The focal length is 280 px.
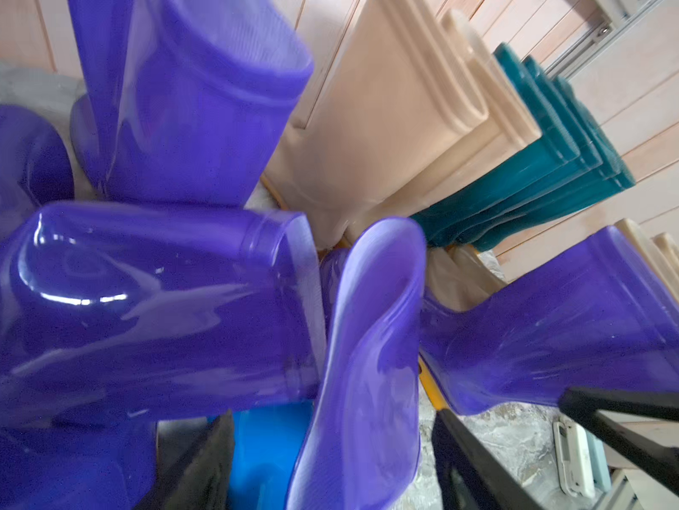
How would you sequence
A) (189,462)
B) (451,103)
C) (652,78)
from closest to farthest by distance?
(189,462), (451,103), (652,78)

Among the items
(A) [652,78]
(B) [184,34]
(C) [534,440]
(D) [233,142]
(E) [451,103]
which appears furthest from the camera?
(A) [652,78]

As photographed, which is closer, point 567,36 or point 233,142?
point 233,142

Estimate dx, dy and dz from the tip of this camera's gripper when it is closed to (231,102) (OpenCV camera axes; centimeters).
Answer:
(-4.1, -10.9, 1.9)

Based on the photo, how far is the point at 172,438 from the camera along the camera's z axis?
0.247m

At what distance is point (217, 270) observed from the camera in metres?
0.160

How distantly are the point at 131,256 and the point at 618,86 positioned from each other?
2.671 feet

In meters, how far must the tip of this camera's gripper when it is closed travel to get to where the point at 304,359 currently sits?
0.070

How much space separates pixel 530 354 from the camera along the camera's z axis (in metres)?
0.293

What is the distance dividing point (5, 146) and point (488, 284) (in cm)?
58.6

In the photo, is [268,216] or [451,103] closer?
[268,216]

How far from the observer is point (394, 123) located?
0.245 metres

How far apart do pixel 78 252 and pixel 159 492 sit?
0.153 m

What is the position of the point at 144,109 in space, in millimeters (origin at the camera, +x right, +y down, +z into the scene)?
(-89, -62, 130)

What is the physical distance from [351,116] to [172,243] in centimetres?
20.1

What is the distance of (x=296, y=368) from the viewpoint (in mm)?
158

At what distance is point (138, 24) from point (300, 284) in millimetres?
137

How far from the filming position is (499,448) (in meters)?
0.433

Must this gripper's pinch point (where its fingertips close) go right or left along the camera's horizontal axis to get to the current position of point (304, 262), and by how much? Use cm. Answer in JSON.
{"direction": "left", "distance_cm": 2.1}

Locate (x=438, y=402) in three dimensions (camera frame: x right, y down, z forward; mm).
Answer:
(135, 190, 391)

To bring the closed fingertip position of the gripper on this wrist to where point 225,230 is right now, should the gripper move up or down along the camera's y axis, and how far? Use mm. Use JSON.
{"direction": "up", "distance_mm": 65}

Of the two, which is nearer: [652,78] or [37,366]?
[37,366]

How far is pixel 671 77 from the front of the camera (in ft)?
1.656

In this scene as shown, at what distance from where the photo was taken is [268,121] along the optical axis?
125mm

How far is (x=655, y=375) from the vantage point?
23.9cm

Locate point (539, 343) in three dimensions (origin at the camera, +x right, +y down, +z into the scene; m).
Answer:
(0.198, 0.082, 0.285)

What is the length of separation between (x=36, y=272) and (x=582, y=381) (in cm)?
42.8
